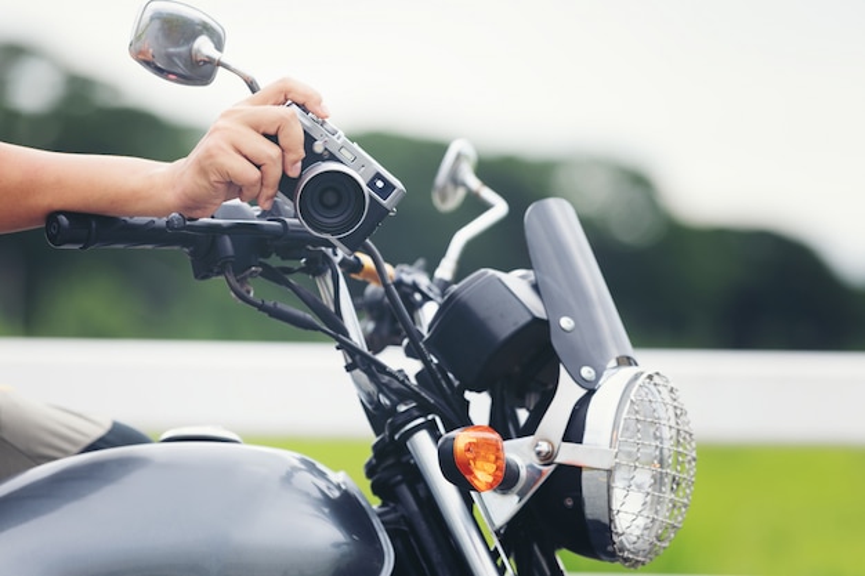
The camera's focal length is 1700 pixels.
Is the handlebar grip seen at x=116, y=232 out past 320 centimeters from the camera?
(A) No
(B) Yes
A
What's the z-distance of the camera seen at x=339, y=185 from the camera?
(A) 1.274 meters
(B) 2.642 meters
A
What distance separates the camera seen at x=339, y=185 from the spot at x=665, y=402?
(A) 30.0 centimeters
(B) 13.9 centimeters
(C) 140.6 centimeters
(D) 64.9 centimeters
A
